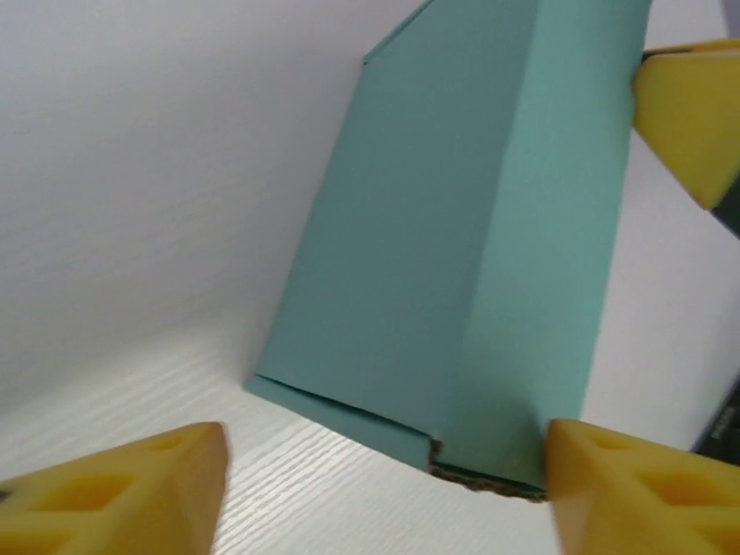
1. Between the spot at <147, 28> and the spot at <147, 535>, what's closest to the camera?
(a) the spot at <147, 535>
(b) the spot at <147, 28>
a
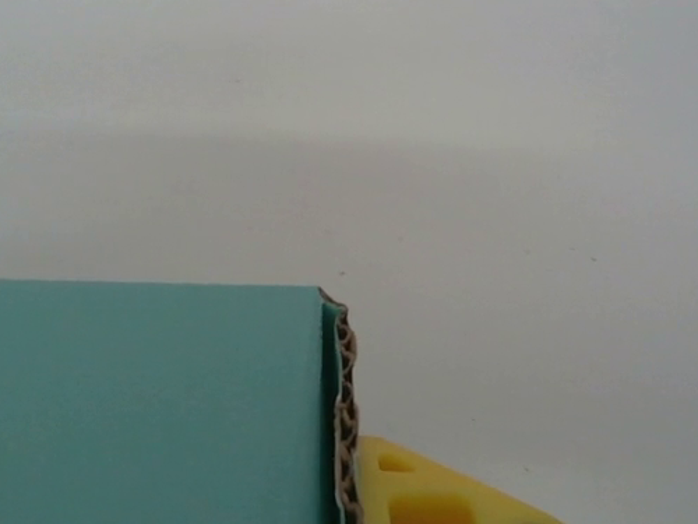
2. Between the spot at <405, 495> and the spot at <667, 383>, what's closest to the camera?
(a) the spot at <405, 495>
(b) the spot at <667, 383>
a
